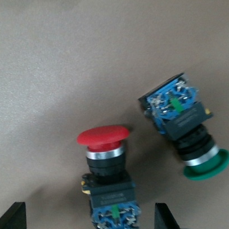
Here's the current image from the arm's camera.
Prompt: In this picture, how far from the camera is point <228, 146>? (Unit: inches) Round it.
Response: I'd say 8 inches.

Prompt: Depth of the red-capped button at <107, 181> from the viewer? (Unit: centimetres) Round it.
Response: It's roughly 16 centimetres from the lens.

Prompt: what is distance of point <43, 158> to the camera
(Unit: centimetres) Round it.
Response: 17 centimetres, roughly.

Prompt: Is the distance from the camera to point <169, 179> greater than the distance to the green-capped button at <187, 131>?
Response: Yep

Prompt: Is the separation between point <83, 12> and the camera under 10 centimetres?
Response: Nope

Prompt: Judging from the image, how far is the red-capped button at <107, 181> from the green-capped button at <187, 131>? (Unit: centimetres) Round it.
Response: Around 7 centimetres.

